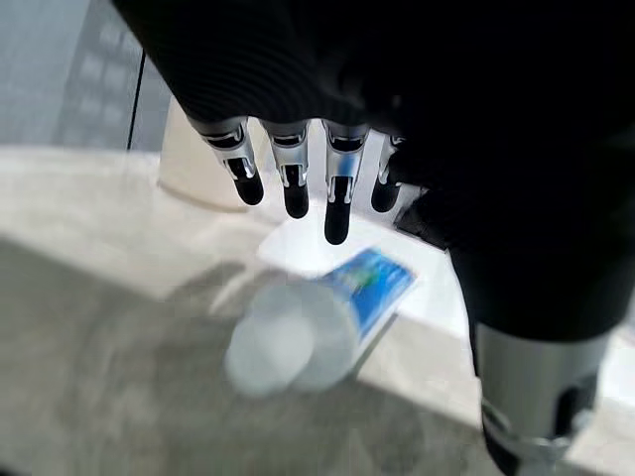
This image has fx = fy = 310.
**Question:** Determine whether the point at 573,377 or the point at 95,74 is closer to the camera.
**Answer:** The point at 573,377 is the nearer one.

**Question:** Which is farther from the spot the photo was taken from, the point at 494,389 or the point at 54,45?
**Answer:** Looks like the point at 54,45.

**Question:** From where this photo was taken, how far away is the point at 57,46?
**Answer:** Around 537 mm.

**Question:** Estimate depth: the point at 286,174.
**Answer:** I'd estimate 154 mm.

